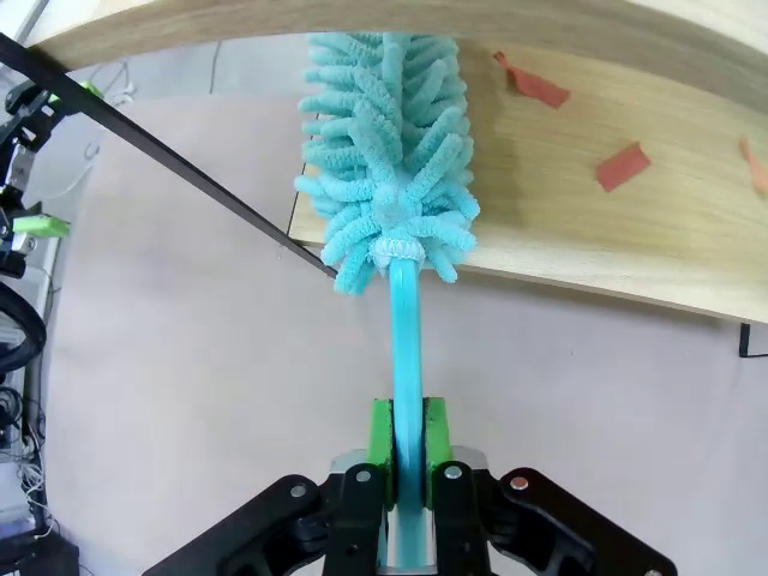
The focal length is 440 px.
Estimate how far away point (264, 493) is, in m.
0.097
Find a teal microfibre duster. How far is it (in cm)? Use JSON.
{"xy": [390, 147], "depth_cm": 13.2}
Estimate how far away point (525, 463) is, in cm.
35.2
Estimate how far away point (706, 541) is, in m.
0.304
